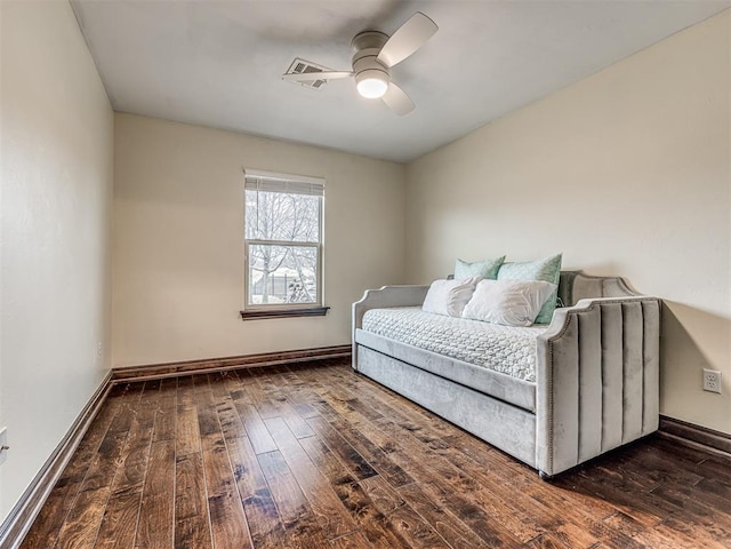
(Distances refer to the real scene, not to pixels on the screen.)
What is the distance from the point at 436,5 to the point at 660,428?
2.68 metres

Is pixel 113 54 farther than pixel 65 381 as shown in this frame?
Yes

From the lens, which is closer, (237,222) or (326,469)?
(326,469)

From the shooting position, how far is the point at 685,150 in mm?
2000

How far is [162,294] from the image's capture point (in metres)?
3.23

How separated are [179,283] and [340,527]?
9.01 feet

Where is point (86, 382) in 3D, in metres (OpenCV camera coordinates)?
(-1.75, 0.68, 2.19)

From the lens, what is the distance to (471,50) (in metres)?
2.18

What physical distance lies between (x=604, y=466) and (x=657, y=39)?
2411mm

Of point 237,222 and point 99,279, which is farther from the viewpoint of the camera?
point 237,222

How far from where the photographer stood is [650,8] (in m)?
1.82

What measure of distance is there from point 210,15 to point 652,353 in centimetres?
309

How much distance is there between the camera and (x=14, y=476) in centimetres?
124

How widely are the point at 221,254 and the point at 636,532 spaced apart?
346 centimetres

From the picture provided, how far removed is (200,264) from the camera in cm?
339

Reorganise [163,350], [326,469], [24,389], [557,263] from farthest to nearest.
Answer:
[163,350]
[557,263]
[326,469]
[24,389]

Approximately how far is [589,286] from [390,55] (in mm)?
1942

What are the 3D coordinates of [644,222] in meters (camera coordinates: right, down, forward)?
(1.73, -0.32, 2.17)

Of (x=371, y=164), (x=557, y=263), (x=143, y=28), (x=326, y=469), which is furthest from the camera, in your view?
(x=371, y=164)

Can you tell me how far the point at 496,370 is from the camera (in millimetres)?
1895

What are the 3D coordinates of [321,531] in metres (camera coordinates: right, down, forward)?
(-0.16, 0.93, 1.27)

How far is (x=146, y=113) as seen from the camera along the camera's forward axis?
310 cm

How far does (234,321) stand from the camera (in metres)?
3.53
